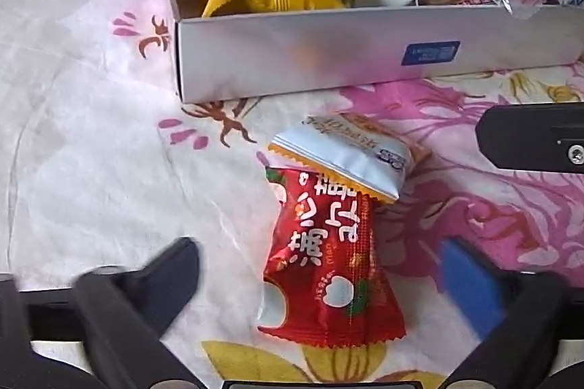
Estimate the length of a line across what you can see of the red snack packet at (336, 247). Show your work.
True size ≈ 5.6 cm
Endpoints: (330, 349), (341, 185)
Size in the image = √((341 − 330)² + (349 − 185)²) = 164 px
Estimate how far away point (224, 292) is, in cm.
17.2
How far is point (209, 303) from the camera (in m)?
0.17
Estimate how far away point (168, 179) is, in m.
0.20
